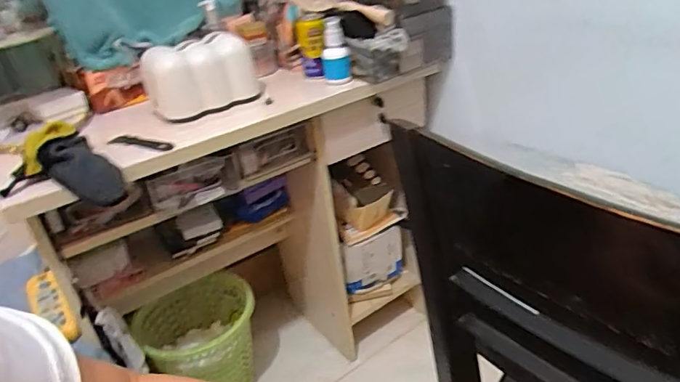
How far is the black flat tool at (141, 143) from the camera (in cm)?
80.7
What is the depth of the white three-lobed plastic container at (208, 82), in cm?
88.7
